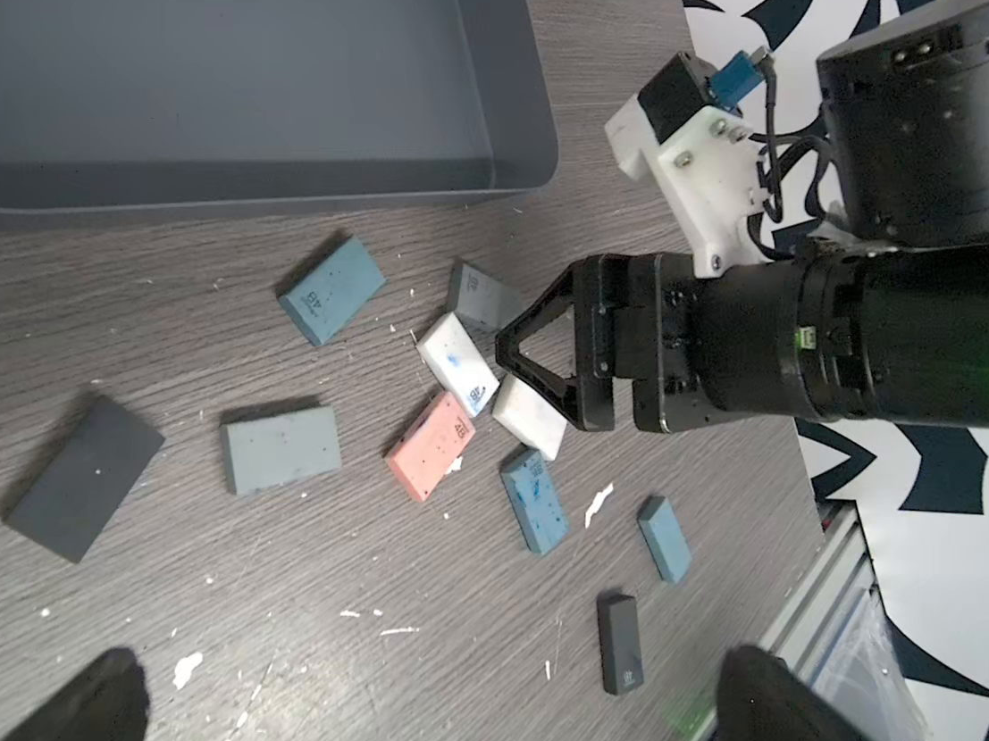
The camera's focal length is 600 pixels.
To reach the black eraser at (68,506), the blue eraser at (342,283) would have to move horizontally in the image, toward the left.
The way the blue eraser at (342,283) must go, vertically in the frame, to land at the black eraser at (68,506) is down.
